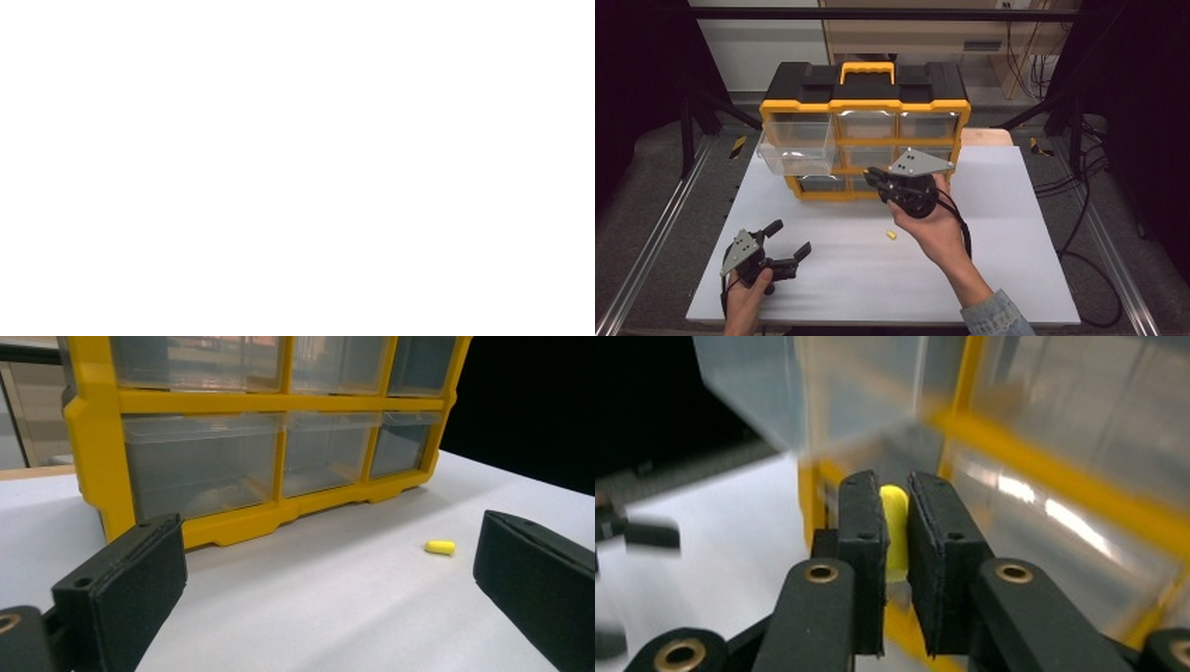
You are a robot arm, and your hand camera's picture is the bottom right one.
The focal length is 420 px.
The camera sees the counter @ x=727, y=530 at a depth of 43.2 cm.
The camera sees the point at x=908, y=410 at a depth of 20.9 cm.
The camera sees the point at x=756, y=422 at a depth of 20.0 cm.
